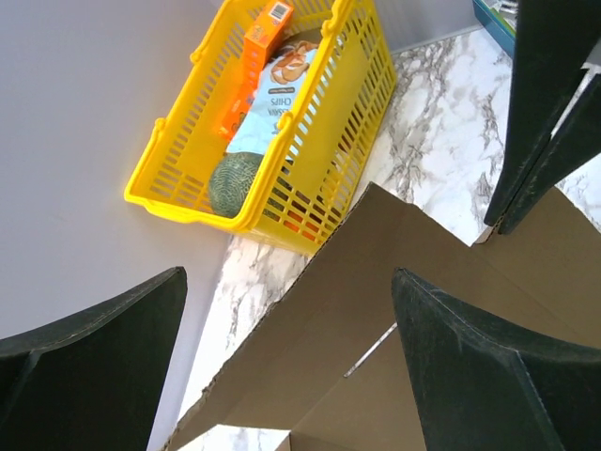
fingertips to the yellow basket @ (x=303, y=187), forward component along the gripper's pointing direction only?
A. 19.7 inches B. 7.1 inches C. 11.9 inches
C.
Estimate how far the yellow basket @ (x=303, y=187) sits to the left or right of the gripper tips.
0.3 inches right
